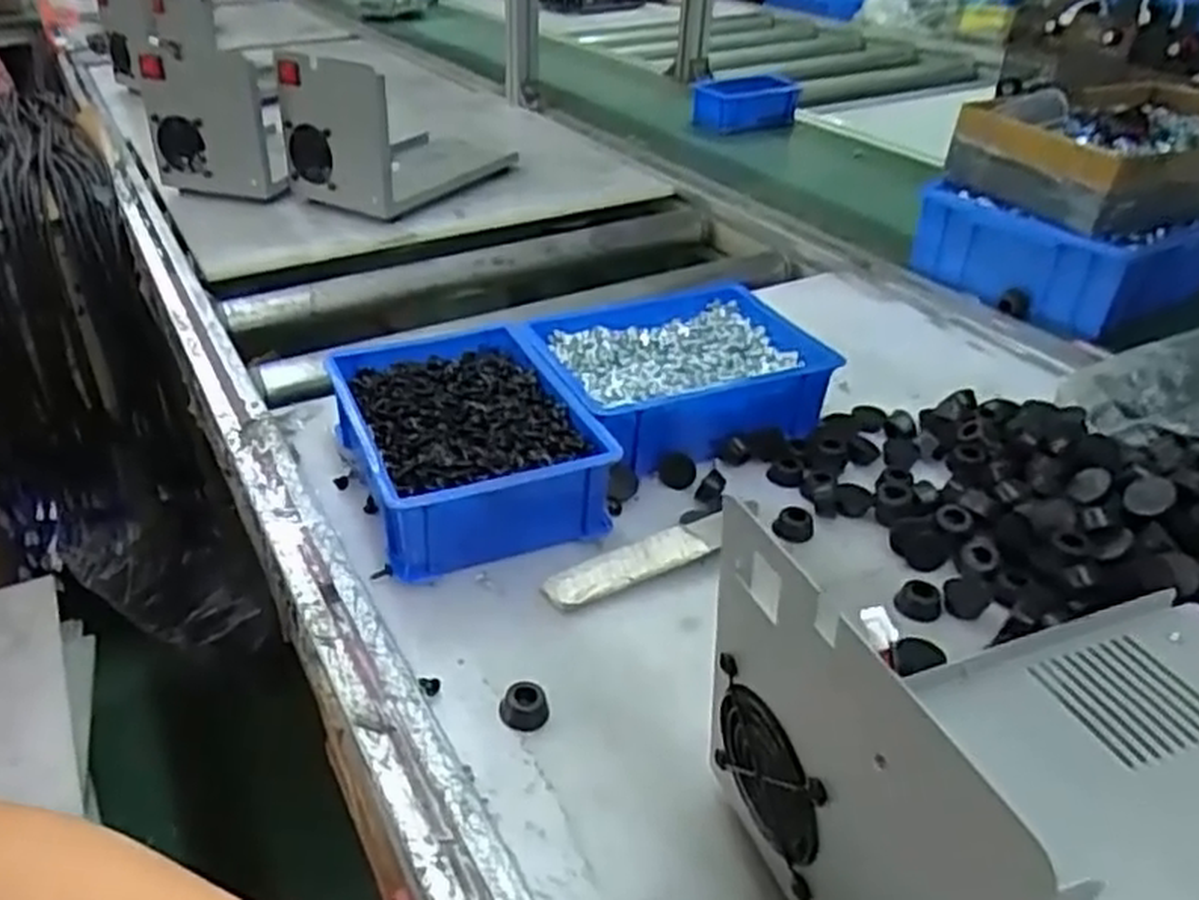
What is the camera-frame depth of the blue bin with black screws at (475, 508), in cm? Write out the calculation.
Opposite edges: (375, 504), (620, 444)
Actual size across the view ≈ 17.0 cm
Size in the image = √((620 - 375)² + (504 - 444)²) = 252 px
Focal length ≈ 900 px
Distance from the camera = focal length × actual size / size in the image = 900 × 17.0 / 252 = 60.7 cm
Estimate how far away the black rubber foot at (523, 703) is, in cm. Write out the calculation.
Opposite edges: (525, 680), (525, 732)
Actual size across the view ≈ 2.6 cm
Size in the image = 732 - 680 = 52 px
Distance from the camera = focal length × actual size / size in the image = 900 × 2.6 / 52 = 45.0 cm
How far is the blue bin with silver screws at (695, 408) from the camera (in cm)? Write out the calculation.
Opposite edges: (580, 403), (838, 353)
Actual size across the view ≈ 19.6 cm
Size in the image = √((838 - 580)² + (403 - 353)²) = 263 px
Distance from the camera = focal length × actual size / size in the image = 900 × 19.6 / 263 = 67.1 cm
